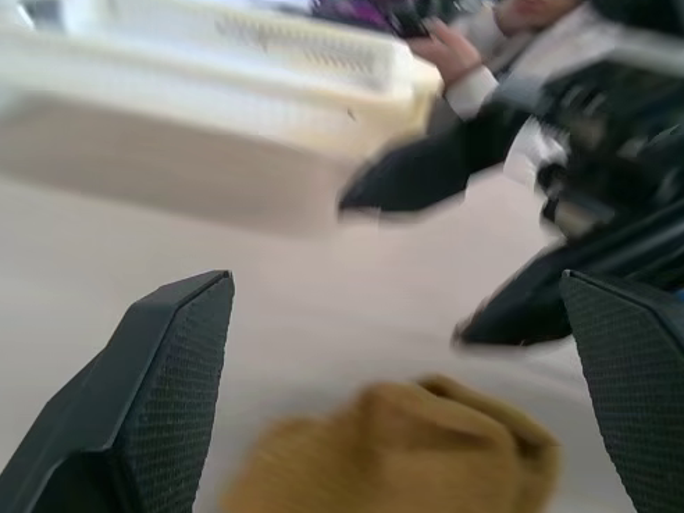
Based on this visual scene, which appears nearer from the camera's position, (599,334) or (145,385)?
(145,385)

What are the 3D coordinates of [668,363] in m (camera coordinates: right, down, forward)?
(0.042, 0.014, 0.070)

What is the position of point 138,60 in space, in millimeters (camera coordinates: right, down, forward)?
(-125, -121, 336)

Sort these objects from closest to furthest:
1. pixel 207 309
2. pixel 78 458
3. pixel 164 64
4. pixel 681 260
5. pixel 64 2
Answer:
pixel 78 458, pixel 207 309, pixel 681 260, pixel 164 64, pixel 64 2

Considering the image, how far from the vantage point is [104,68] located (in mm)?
344

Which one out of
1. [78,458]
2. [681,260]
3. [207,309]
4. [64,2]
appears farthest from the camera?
[64,2]

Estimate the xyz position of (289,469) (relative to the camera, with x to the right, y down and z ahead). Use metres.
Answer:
(-0.018, 0.075, 0.194)

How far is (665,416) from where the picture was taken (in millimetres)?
71

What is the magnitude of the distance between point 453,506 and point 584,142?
0.422 feet

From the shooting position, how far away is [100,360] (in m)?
0.069

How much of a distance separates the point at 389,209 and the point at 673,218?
0.085 metres

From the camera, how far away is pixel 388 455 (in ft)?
0.668

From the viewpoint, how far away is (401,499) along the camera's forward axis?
0.189m

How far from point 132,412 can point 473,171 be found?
0.172m

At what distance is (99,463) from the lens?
57 millimetres

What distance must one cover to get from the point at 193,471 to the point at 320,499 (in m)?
0.122

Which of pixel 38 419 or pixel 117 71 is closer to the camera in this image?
pixel 38 419

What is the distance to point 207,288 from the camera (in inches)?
3.51

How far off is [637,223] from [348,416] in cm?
12.9

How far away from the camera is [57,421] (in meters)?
0.061

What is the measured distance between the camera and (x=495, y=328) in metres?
0.138

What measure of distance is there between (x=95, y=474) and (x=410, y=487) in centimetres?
15.6
